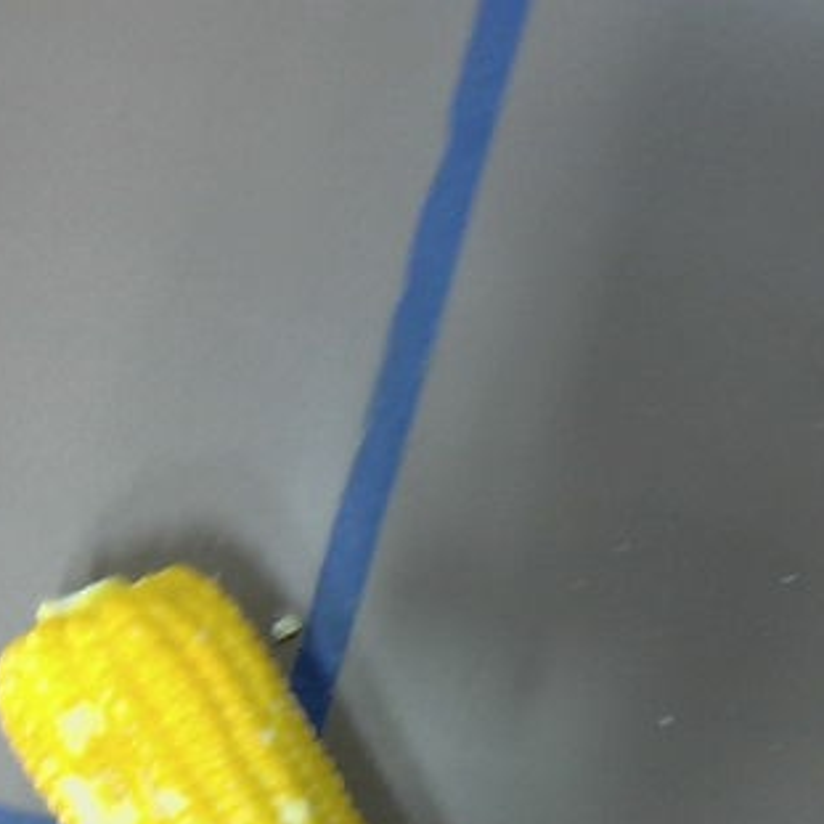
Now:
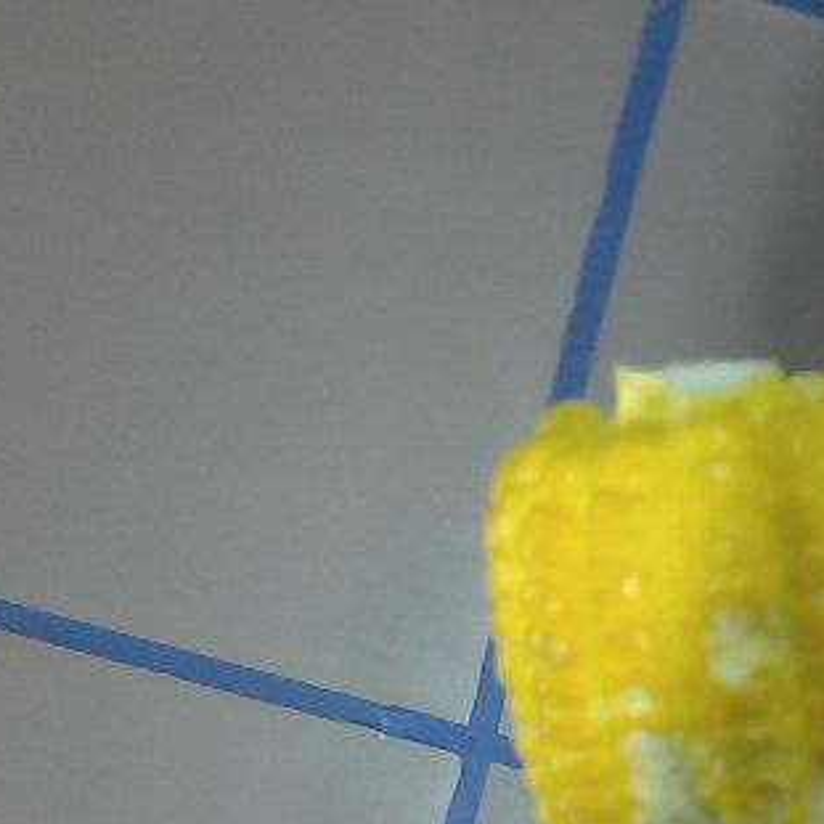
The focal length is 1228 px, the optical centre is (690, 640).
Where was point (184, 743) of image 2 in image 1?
out of view
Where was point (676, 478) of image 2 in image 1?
moved
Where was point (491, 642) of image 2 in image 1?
hidden
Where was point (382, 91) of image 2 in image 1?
out of view
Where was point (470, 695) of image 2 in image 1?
hidden
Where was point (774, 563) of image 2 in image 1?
moved
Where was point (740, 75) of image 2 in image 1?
out of view
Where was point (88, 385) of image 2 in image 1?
out of view
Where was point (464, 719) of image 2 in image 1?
out of view
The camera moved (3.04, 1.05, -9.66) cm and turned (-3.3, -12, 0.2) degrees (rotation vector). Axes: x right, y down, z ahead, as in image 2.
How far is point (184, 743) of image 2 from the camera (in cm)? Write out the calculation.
Match in image 1: out of view, so can't triangulate
Estimated depth ≈ 40.7 cm
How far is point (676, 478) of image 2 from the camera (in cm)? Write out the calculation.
Match in image 1: it moved, so can't triangulate
Estimated depth ≈ 11.7 cm
